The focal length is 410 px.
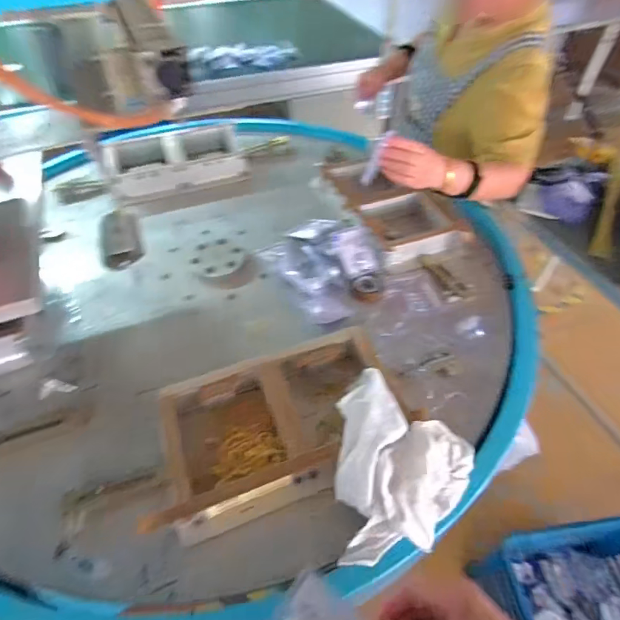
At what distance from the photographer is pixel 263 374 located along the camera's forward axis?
2.059 feet

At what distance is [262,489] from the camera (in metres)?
0.553

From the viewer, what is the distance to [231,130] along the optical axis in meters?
1.184

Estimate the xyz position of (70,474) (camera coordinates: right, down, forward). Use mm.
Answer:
(-336, 231, 582)

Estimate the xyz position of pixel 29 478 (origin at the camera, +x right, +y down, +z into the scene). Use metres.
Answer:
(-0.386, 0.232, 0.572)

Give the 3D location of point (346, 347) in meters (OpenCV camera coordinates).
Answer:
(0.057, 0.060, 0.653)

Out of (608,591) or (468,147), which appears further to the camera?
(608,591)

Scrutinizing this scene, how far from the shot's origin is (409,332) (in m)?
0.738

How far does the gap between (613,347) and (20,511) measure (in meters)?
2.270

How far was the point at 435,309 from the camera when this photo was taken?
2.551 ft

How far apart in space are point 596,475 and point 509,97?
149.8cm

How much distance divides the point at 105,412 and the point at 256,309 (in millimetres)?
317

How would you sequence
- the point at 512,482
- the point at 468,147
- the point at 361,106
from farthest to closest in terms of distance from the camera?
1. the point at 512,482
2. the point at 361,106
3. the point at 468,147

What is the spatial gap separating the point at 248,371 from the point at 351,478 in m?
0.218

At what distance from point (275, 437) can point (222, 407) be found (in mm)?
90

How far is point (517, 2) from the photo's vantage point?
0.786 metres

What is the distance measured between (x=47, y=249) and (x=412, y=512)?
865 millimetres

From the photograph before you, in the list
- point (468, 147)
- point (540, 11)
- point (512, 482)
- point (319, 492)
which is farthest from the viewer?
point (512, 482)

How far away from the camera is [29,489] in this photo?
1.857ft

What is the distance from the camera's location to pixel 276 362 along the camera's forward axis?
2.070 ft

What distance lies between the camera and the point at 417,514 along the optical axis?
49.6 centimetres

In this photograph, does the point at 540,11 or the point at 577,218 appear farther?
the point at 577,218

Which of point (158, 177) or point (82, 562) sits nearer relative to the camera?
point (82, 562)
